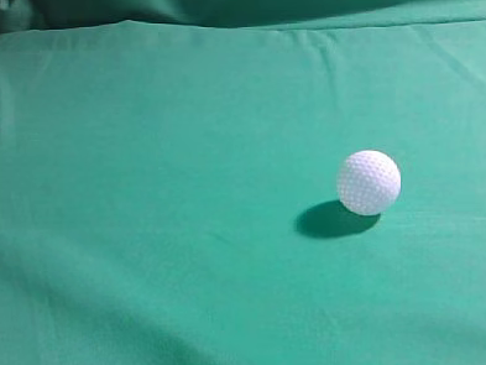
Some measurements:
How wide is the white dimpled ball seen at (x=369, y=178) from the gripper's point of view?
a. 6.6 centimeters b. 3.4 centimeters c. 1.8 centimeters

b

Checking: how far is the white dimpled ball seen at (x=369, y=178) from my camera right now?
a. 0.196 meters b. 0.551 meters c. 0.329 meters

c

